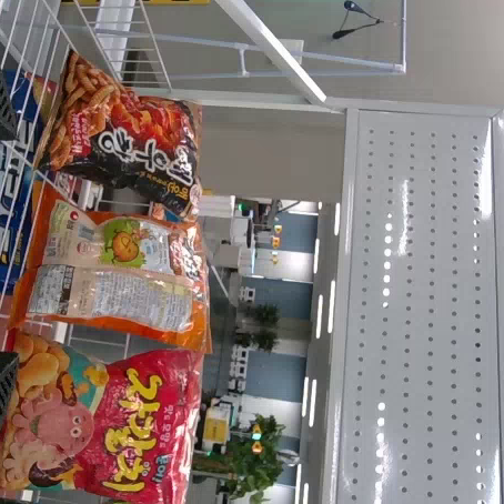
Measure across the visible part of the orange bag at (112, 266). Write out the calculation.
Physical size ≈ 21.0 cm
Edge pixels: (29, 256), (207, 279)
Apparent size = √((207 − 29)² + (279 − 256)²) = 179 px
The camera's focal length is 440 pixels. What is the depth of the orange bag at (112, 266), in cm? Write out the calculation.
Distance = focal length × physical size / apparent size = 440 × 21.0 / 179 = 51.6 cm
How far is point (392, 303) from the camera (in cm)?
48.2
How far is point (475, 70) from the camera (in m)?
1.64
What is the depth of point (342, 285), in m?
0.50
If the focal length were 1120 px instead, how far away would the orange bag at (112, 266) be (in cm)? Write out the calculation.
Distance = focal length × physical size / apparent size = 1120 × 21.0 / 179 = 131.4 cm
